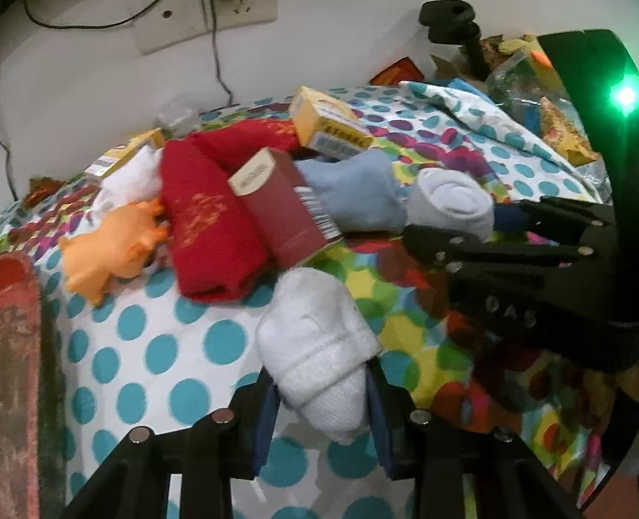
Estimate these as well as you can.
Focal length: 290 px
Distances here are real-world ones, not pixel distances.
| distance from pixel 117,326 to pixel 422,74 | 49.9 cm |
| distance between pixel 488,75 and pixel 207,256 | 48.4 cm |
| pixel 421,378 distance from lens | 12.3 cm |
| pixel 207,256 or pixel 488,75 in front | pixel 207,256 |
